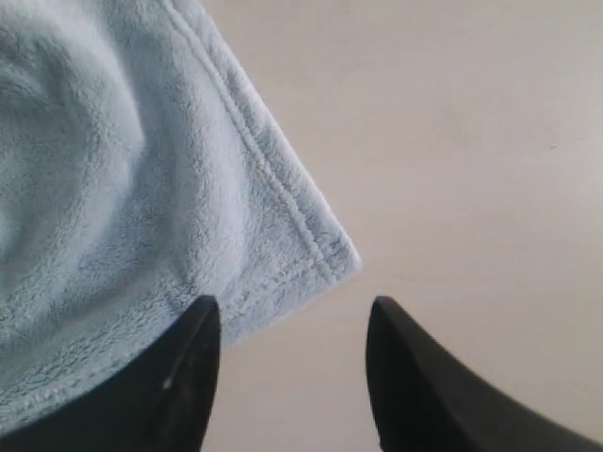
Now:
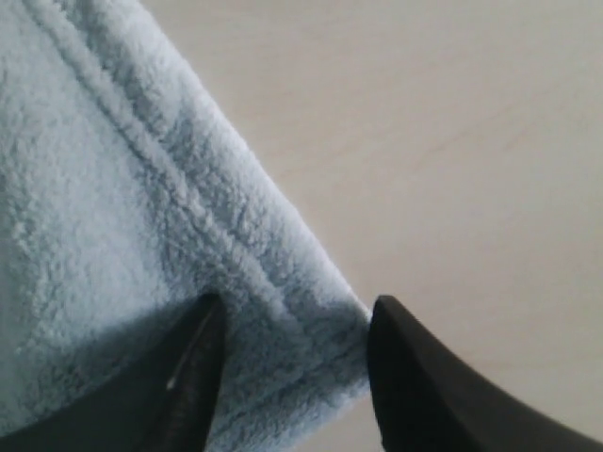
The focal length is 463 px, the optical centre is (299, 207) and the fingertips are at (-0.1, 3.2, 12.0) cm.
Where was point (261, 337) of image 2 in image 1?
[294, 241]
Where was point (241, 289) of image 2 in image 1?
[286, 213]
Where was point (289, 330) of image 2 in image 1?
[308, 238]
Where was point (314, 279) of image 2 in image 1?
[320, 211]
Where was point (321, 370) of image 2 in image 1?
[322, 261]
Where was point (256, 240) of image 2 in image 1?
[294, 188]
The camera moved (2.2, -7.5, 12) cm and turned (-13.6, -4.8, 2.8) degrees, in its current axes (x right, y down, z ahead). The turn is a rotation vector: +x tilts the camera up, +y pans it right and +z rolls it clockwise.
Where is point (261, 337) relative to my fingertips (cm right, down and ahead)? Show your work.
Same point in image 1: (294, 241)
Lens distortion: small
With the camera's turn undone = (294, 241) rotated by (13.6, 4.8, -2.8) degrees = (332, 130)
Shift in y = 130 - 337 = -207 px
Pixels from centre = 130 - 207 = -77 px
Depth = (focal length * move down - pixels from centre * move ahead) / shift = (463 * (-7.5) - (-77) * 12) / (-207) = (-3472.5 - (-924)) / (-207) = -2548.5 / (-207) = 12.3 cm
Right of the camera = (x - centre x) * depth / focal length = (261 - 299) * 12.3 / 463 = -1.0 cm
Down from the camera = (y - centre y) * depth / focal length = (337 - 207) * 12.3 / 463 = 3.5 cm
Offset = (right, down, depth) - fingertips = (-1.0, 3.5, 12.3) - (-0.1, 3.2, 12.0) = (-0.9, 0.3, 0.3) cm
Between the fingers? yes
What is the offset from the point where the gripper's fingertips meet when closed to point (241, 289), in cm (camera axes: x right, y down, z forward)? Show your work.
Same point in image 1: (286, 213)
Lens distortion: small
With the camera's turn undone = (286, 213) rotated by (13.6, 4.8, -2.8) degrees = (323, 101)
Shift in y = 101 - 289 = -188 px
Pixels from centre = 101 - 207 = -106 px
Depth = (focal length * move down - pixels from centre * move ahead) / shift = (463 * (-7.5) - (-106) * 12) / (-188) = (-3472.5 - (-1272)) / (-188) = -2200.5 / (-188) = 11.7 cm
Right of the camera = (x - centre x) * depth / focal length = (241 - 299) * 11.7 / 463 = -1.5 cm
Down from the camera = (y - centre y) * depth / focal length = (289 - 207) * 11.7 / 463 = 2.1 cm
Offset = (right, down, depth) - fingertips = (-1.5, 2.1, 11.7) - (-0.1, 3.2, 12.0) = (-1.4, -1.1, -0.3) cm
Between the fingers? maybe
